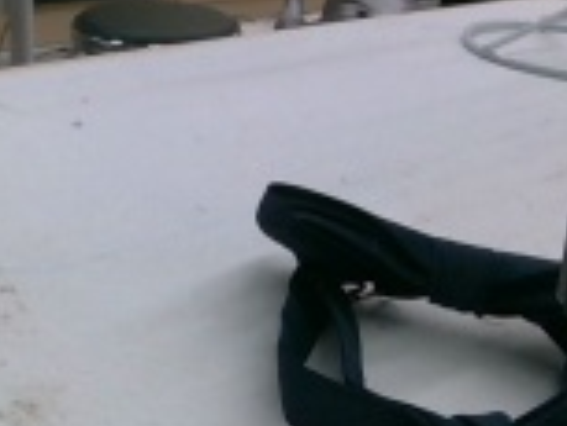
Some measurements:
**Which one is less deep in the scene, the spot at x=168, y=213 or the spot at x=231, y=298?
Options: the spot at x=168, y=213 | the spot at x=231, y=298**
the spot at x=231, y=298

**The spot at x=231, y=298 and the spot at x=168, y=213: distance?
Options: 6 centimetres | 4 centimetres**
6 centimetres

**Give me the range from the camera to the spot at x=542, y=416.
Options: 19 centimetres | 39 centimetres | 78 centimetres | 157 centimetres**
19 centimetres

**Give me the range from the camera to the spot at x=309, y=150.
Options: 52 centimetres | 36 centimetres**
36 centimetres

